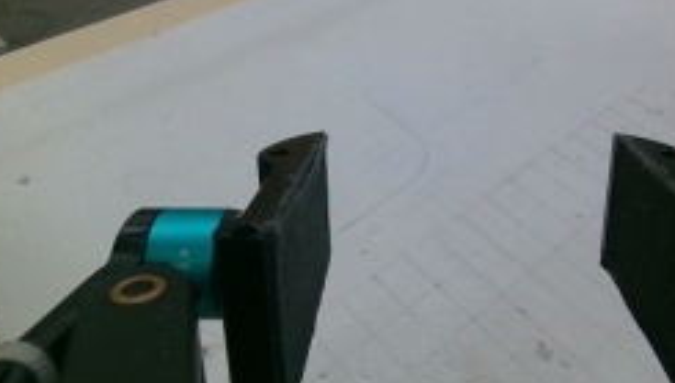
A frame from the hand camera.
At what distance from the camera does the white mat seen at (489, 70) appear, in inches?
15.6 inches.
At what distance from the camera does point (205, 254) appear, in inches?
3.2 inches.
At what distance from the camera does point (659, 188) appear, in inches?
3.2 inches.
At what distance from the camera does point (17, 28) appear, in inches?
64.1 inches.
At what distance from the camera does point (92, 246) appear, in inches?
12.3 inches.
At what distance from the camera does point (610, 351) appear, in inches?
10.0 inches.
